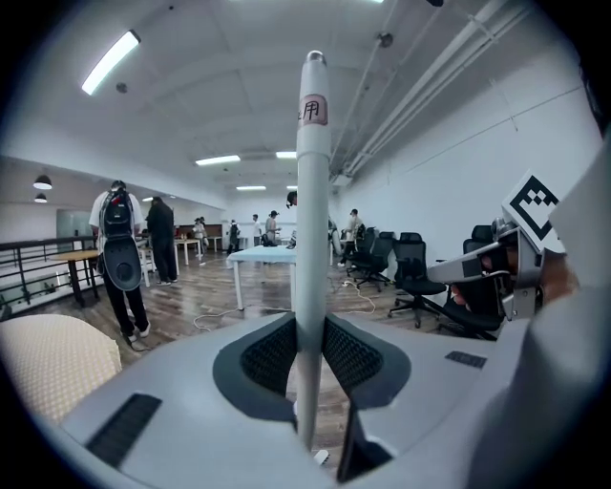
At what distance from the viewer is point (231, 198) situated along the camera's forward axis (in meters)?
5.490

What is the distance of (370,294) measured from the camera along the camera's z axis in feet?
7.214

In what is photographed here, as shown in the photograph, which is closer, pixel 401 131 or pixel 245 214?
pixel 401 131

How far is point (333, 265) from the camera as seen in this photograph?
4296mm

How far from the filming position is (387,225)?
9.388 feet

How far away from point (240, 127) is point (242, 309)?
3.792 meters

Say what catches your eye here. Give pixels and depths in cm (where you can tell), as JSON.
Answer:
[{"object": "railing", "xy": [39, 254]}, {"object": "pale grey broom handle", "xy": [312, 220], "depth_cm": 9.0}]

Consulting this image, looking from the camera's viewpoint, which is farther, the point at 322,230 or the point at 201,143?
the point at 201,143

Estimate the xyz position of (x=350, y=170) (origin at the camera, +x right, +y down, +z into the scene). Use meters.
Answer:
(1.201, -2.017, 3.702)

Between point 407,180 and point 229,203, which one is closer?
point 407,180

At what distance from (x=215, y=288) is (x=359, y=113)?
4357 millimetres

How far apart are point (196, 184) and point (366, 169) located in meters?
5.403

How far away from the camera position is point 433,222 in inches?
64.62

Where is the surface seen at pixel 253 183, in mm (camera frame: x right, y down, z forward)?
(-2233, -2420, 5493)

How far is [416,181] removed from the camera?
1.922m

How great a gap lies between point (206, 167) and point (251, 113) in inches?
117.04

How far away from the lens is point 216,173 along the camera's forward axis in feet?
15.352

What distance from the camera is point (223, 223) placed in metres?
5.570
